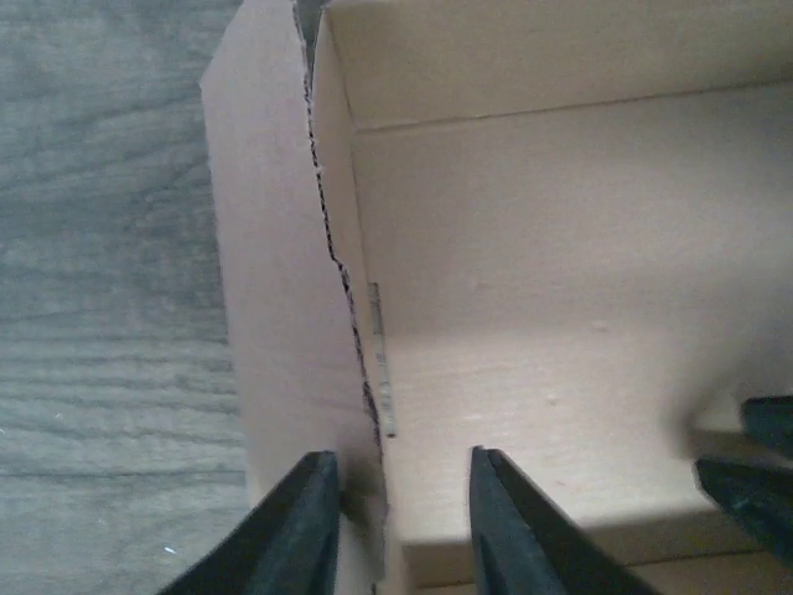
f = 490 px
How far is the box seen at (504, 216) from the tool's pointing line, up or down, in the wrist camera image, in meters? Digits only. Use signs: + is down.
-0.023

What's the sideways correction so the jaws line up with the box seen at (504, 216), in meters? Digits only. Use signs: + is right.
0.039

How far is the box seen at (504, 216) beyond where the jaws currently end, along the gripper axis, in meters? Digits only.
0.111

